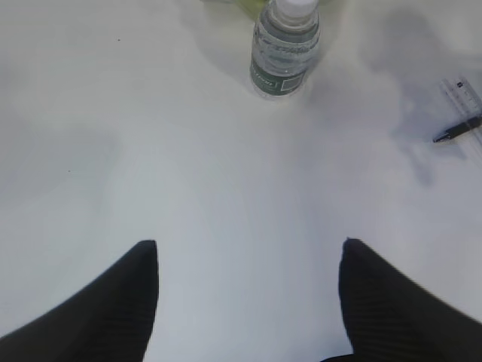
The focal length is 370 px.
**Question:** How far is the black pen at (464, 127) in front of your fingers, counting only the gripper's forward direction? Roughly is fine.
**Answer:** Roughly 31 cm.

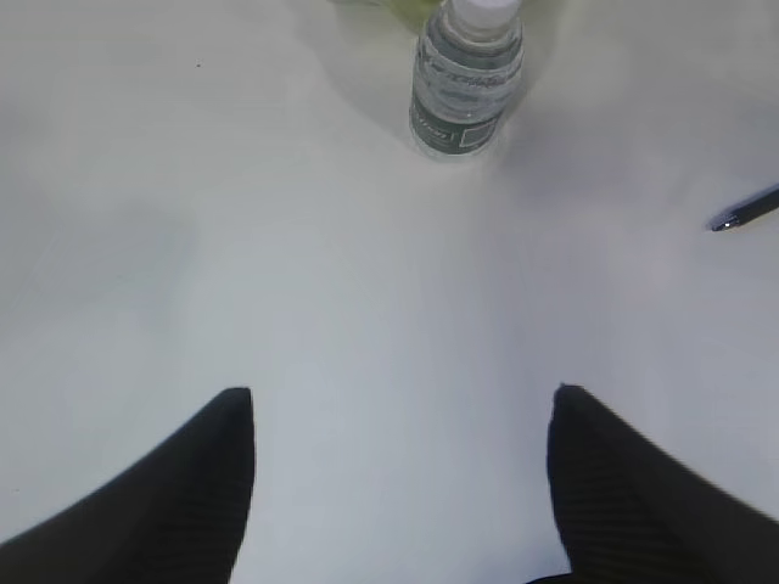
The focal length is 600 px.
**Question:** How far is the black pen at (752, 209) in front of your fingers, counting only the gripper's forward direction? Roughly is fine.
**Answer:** Roughly 31 cm.

